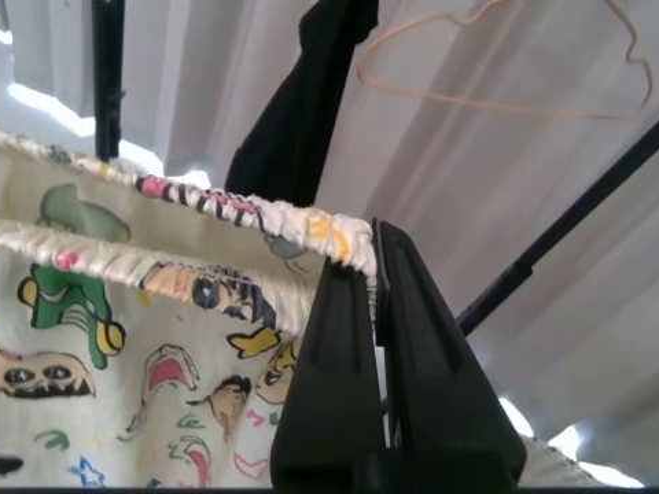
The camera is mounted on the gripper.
Operator: i need the depth for the spot at (586, 78)
Answer in cm.
Robot: ~78.3 cm.
Operator: Hey, which is nearer the camera, the spot at (408, 19) or the spot at (209, 69)?
Robot: The spot at (408, 19).
Operator: Which is nearer to the camera, would you say: the spot at (467, 83) or the spot at (426, 187)?
Robot: The spot at (467, 83).
Operator: How far away does the spot at (201, 77) sit from the point where this was shot? Answer in cm.
Robot: ~119.4 cm.
Operator: Measure the spot at (467, 83) to the spot at (201, 77), straight line. Answer in cm.
Robot: ~70.9 cm.
